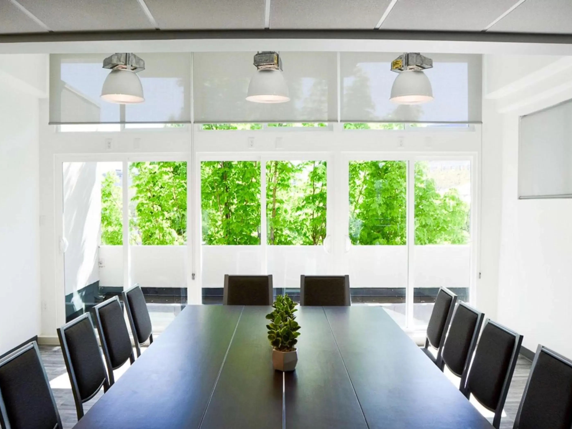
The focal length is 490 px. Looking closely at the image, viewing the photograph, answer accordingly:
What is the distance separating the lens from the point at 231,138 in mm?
5603

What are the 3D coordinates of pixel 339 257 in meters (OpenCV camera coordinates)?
(0.63, 0.50, 5.65)

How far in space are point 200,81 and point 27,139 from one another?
201 centimetres

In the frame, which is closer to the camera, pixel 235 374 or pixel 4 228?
pixel 235 374

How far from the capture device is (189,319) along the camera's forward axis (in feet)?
11.6

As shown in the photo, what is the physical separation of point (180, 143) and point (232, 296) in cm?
211

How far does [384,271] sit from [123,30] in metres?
3.99

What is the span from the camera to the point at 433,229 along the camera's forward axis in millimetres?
5714

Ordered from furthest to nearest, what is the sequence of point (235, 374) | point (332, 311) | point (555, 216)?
point (555, 216) → point (332, 311) → point (235, 374)

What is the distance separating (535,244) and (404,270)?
56.1 inches

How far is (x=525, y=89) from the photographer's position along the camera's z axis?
16.6 ft

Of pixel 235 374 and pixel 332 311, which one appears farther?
pixel 332 311

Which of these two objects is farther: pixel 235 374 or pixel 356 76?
pixel 356 76

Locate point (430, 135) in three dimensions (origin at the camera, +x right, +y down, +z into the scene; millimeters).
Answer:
(1663, -910, 5609)

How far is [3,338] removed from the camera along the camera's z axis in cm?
497

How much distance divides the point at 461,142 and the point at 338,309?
9.26 ft

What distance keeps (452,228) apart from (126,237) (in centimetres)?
384

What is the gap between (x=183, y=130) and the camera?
561cm

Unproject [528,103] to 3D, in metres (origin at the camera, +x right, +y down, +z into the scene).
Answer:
(2.52, -1.16, 5.06)

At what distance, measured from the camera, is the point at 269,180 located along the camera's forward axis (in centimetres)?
572

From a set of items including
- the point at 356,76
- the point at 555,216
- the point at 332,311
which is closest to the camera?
the point at 332,311

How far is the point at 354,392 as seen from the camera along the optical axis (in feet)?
7.12

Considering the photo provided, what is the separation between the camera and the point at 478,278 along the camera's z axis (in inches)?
222
